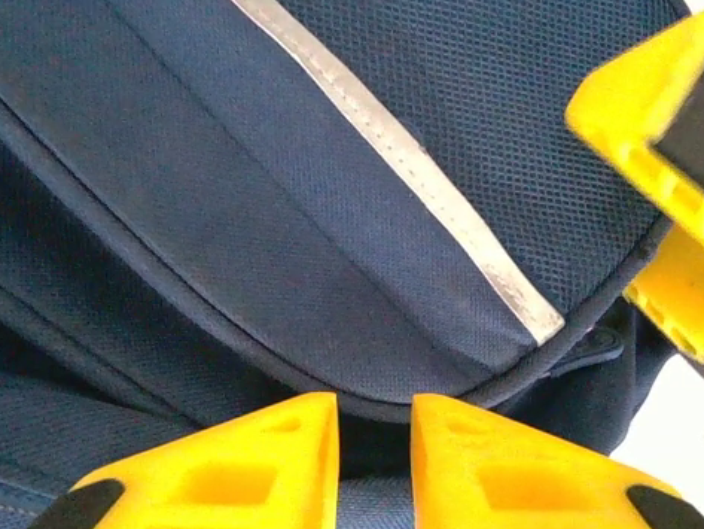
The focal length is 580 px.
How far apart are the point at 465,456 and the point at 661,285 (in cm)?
13.4

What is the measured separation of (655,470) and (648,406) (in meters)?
0.03

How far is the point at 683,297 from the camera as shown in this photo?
172mm

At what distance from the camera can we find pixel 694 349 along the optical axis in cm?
16.9

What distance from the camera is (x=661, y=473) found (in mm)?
276

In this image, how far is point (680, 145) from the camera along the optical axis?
10.4cm

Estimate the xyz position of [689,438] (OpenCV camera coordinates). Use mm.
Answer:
(168, 87, 286)

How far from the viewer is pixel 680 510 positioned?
0.197 feet

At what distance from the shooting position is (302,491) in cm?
6.5

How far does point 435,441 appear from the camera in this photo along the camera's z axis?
0.249ft

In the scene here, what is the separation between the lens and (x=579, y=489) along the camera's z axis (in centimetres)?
6.5

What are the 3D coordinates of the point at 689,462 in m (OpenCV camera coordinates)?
(0.167, 0.098, 0.285)

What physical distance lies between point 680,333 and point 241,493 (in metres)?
0.15

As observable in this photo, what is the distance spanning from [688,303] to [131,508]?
0.17 metres

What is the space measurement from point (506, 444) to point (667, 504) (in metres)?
0.02

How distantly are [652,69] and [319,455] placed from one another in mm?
99

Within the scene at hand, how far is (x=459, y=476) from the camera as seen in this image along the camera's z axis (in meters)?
0.07

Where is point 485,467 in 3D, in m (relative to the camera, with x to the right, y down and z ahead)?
(0.016, 0.024, 0.070)
